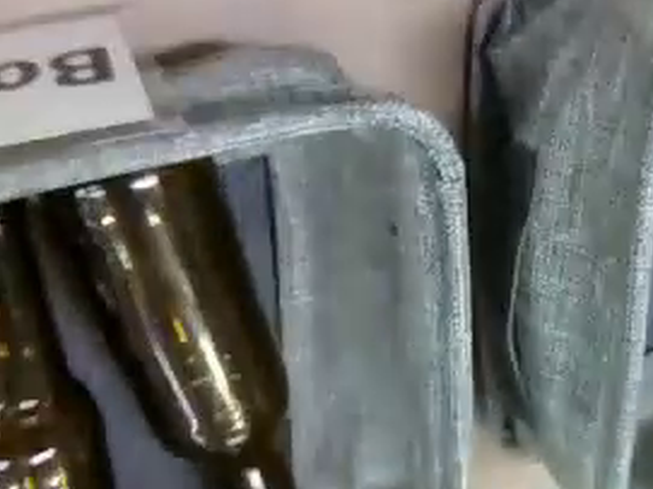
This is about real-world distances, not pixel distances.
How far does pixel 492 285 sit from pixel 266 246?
0.330ft

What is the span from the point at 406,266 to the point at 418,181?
3.6 cm

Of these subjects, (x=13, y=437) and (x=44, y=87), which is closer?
(x=44, y=87)

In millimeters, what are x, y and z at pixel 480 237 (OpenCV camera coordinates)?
(64, -4, 363)

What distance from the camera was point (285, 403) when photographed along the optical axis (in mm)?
303

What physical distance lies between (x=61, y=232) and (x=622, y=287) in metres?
0.186

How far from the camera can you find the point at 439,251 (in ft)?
0.904

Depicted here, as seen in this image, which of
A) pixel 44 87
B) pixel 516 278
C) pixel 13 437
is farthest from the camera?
pixel 516 278

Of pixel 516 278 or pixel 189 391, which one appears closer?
pixel 189 391

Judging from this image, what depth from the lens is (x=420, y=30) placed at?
326 millimetres

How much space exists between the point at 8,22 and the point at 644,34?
0.205 metres

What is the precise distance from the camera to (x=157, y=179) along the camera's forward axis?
0.835 feet

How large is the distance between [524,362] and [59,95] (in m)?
0.204

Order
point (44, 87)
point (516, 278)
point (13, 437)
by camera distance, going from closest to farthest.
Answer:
point (44, 87)
point (13, 437)
point (516, 278)

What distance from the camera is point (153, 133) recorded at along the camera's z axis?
8.59 inches

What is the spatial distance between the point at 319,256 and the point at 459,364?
0.247 feet

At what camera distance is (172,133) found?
0.720ft

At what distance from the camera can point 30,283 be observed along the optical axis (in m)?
0.266

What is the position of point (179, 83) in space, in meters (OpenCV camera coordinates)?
(-0.043, -0.047, 0.251)

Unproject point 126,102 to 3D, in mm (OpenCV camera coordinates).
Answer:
(-54, -39, 231)

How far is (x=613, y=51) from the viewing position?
26.9cm

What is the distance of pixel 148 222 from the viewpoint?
260mm

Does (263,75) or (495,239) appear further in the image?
(495,239)
